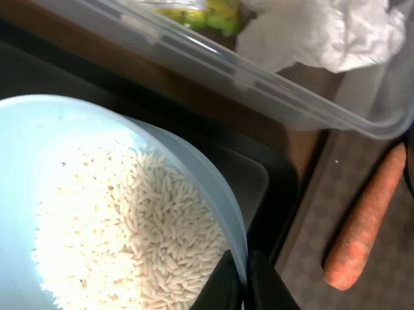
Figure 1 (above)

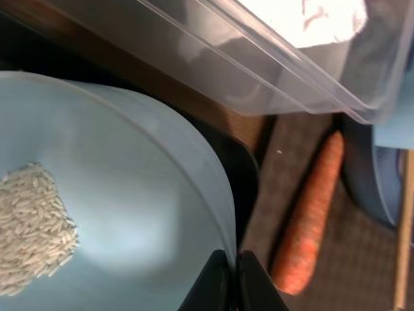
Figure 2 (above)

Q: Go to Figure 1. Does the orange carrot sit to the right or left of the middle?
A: right
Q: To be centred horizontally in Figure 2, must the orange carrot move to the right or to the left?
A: left
